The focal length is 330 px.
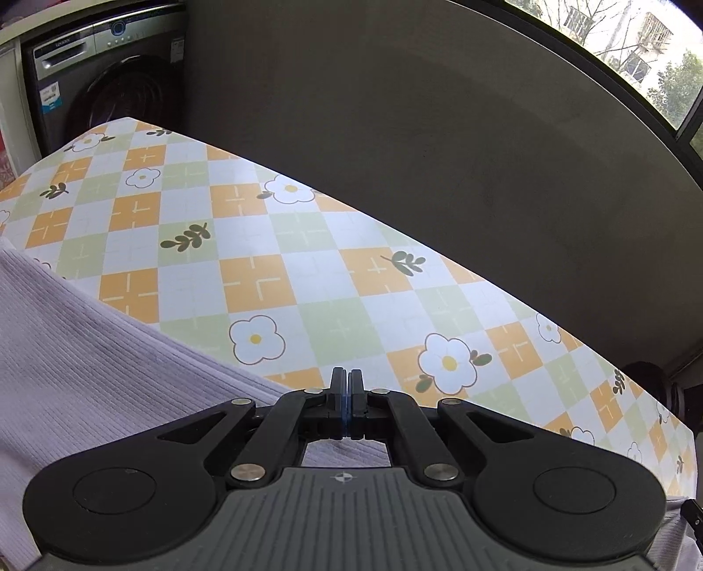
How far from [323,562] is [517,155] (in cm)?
91.6

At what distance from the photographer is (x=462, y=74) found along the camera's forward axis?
2.099ft

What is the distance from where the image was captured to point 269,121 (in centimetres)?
94.1

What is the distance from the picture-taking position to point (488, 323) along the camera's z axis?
29.7 centimetres

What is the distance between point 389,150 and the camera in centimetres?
86.7

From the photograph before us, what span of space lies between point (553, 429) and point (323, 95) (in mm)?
945

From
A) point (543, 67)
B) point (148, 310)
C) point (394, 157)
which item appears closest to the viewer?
point (148, 310)

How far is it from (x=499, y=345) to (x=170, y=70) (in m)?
1.217

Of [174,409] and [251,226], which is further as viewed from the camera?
[251,226]

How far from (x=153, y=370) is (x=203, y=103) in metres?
1.148

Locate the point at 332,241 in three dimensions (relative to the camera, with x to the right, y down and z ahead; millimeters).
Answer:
(-11, -52, 308)

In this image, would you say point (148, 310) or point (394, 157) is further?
point (394, 157)

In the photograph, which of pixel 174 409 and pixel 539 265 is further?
pixel 539 265

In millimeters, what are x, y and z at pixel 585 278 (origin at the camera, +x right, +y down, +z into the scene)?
(758, -58, 835)

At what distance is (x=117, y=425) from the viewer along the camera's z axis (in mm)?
164

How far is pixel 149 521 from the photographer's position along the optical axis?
4.0cm

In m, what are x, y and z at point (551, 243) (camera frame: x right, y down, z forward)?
(0.609, -0.160, 0.827)

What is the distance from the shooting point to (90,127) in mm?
686

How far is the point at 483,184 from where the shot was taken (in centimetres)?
81.7

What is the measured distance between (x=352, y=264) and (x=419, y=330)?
8.4 centimetres

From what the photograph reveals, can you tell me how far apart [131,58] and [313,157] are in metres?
0.705

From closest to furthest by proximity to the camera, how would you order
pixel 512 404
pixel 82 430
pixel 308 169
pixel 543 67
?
1. pixel 82 430
2. pixel 512 404
3. pixel 543 67
4. pixel 308 169

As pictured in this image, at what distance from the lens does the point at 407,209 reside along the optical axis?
0.970 m
